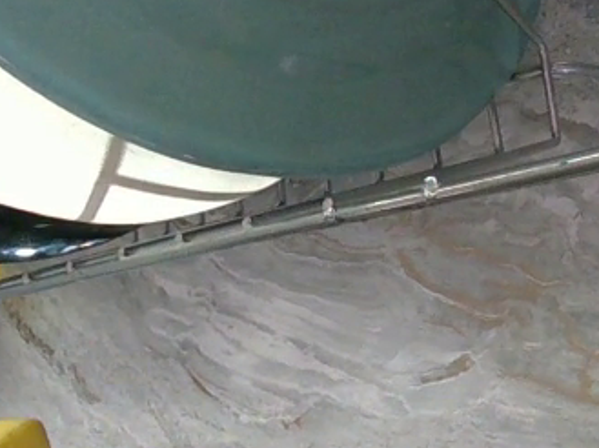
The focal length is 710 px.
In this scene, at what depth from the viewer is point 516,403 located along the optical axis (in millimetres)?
243

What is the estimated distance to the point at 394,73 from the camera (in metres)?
0.188

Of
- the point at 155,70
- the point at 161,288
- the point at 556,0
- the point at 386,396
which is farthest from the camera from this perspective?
the point at 161,288

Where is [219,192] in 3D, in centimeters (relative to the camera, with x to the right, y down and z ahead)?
(-2.6, -1.1, 24.4)

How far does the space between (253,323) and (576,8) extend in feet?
0.636

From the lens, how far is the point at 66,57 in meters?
0.156

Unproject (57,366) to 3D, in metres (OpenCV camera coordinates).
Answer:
(-0.140, 0.083, 0.439)

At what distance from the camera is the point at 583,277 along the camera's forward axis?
0.755ft

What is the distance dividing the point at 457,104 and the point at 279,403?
169 millimetres

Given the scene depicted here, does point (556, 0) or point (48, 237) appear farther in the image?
point (48, 237)

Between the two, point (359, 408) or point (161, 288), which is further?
point (161, 288)

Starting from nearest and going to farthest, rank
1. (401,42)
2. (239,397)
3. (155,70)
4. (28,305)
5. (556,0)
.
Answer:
(155,70), (401,42), (556,0), (239,397), (28,305)

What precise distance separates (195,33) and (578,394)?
0.166 metres

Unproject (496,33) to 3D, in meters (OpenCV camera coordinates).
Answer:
(0.060, -0.059, 0.211)

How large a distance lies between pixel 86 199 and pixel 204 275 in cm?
13.8

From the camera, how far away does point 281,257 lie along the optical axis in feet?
1.067

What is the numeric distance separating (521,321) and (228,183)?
0.368 ft

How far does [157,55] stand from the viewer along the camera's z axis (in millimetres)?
161

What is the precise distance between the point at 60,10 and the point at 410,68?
8.9cm

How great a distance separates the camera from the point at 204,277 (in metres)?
0.359

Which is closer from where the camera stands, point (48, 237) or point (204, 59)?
point (204, 59)

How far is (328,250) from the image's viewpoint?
1.006ft

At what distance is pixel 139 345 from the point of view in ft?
1.274
